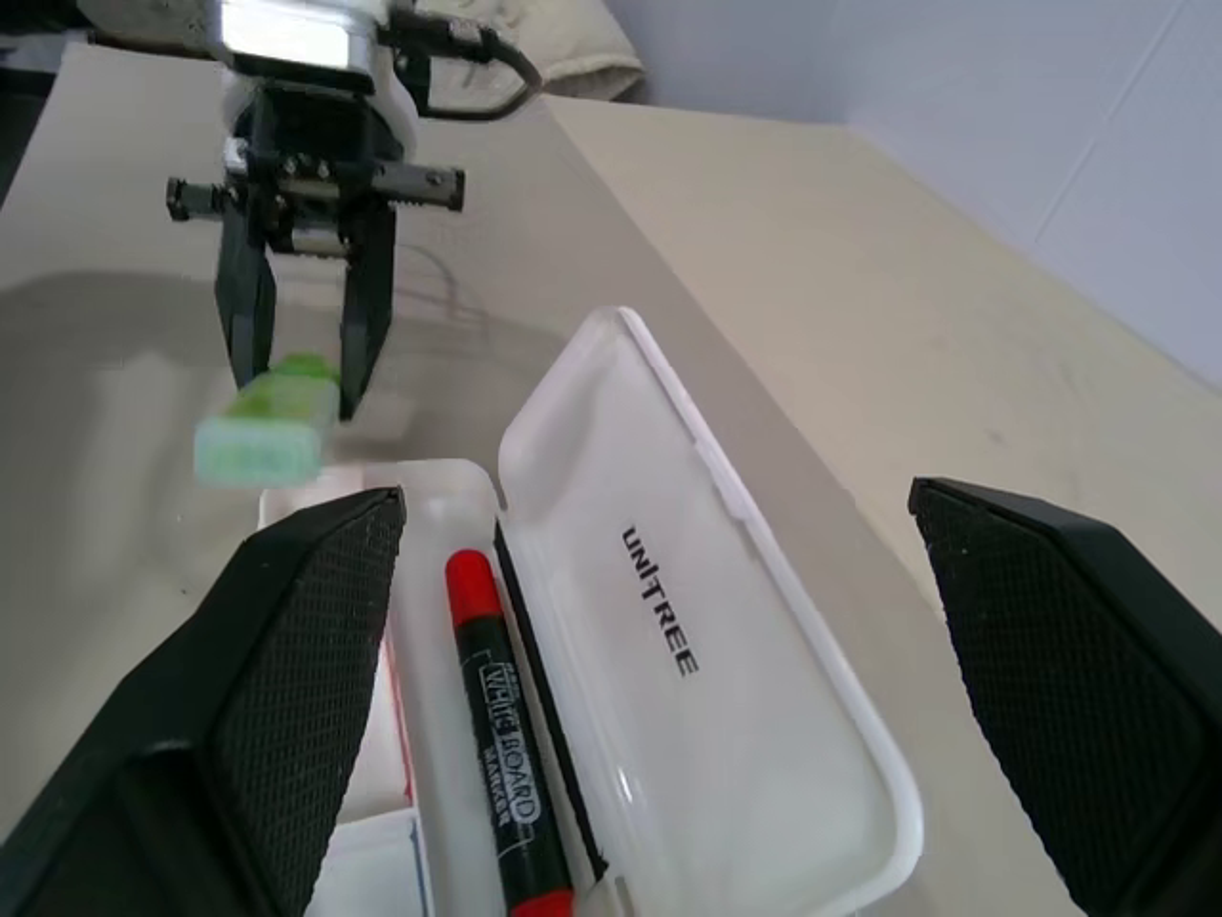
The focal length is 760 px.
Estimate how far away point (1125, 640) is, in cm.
6.3
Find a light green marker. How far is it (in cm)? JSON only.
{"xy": [264, 444], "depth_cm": 22.1}
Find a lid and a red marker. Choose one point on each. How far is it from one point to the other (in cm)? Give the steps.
Lid: pixel (749, 788), depth ≈ 18.9 cm
Red marker: pixel (537, 883), depth ≈ 19.6 cm
Offset in the image plane ≈ 6.1 cm
Depth offset = 19.6 - 18.9 = 0.7 cm
Distance = sqrt(offset in the image plane^2 + depth offset^2) = sqrt(6.1^2 + 0.7^2) = 6.1 cm
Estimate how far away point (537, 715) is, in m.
0.241
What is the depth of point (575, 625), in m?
0.257
